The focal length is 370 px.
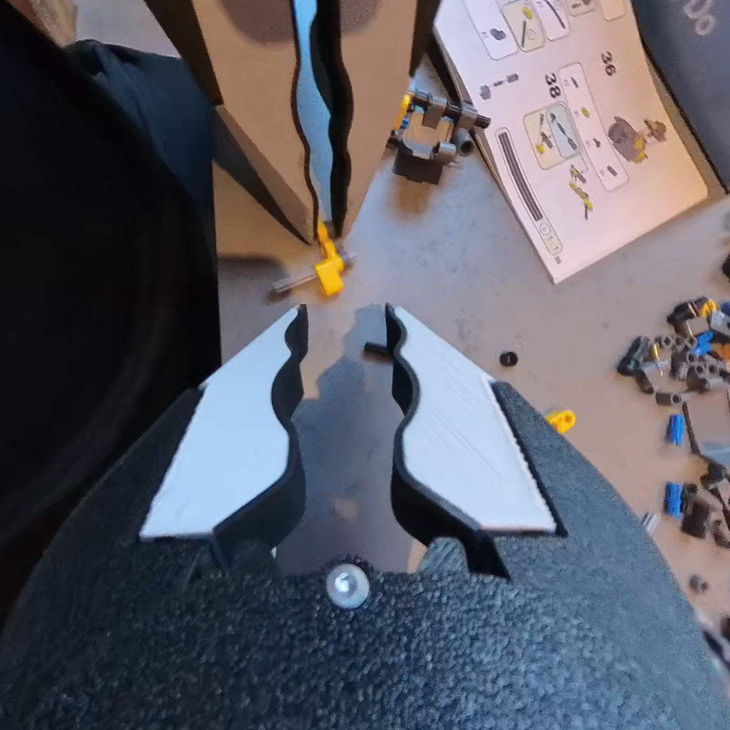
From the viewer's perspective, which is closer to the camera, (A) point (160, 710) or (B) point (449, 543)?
(A) point (160, 710)

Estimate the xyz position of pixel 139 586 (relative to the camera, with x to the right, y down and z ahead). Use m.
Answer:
(-0.033, 0.032, 0.055)

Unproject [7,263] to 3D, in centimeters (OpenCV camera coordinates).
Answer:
(-9.5, -2.7, 9.3)

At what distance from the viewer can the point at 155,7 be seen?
8.4cm

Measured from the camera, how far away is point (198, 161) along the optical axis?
0.532ft

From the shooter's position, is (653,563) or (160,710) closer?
(160,710)

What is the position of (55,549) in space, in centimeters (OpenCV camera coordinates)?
(-5.0, 2.9, 5.9)

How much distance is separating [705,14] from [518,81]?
10.8 cm

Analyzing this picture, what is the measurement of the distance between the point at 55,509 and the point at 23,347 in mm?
70

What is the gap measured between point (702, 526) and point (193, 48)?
281mm

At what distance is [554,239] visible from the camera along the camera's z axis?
0.638 ft

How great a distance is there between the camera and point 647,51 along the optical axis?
0.22 meters

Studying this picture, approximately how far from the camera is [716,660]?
158mm

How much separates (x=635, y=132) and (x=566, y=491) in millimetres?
242

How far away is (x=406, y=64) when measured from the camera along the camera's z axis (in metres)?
0.11

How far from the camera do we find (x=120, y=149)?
0.425 feet

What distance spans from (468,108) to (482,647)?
0.20 meters

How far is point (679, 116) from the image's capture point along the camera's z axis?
0.735 ft

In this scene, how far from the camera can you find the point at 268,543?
0.243 ft

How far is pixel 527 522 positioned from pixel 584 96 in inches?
9.46
